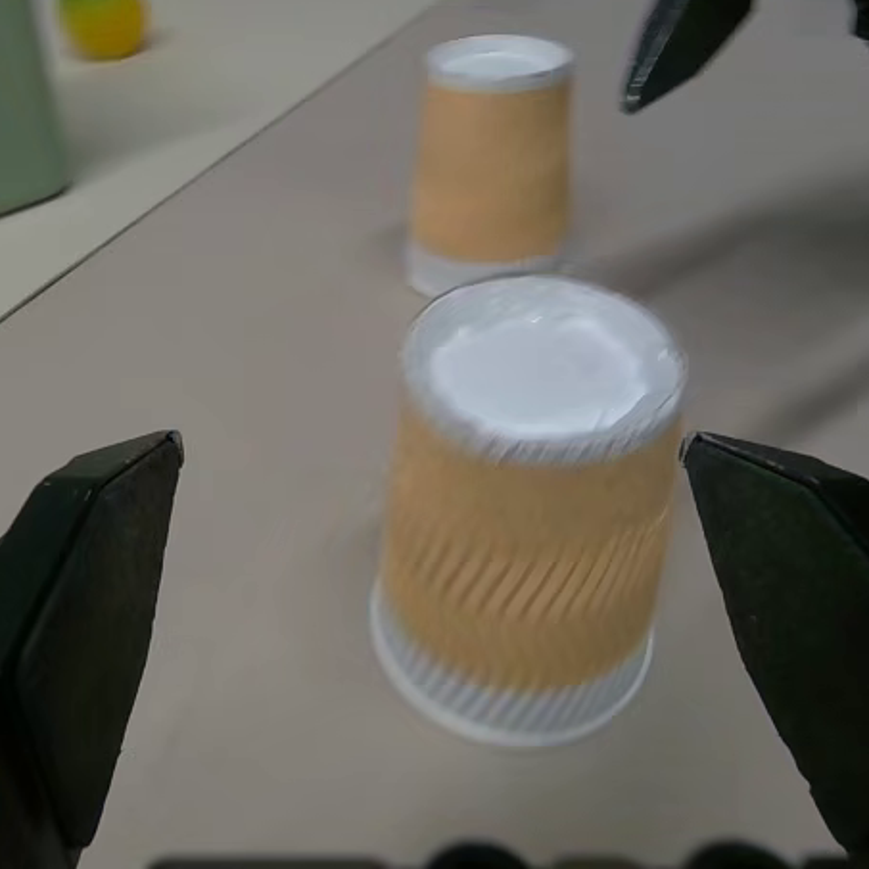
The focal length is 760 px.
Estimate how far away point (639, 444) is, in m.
0.145
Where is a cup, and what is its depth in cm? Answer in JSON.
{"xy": [528, 524], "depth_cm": 15.1}
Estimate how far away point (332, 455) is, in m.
0.255
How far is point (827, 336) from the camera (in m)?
0.282
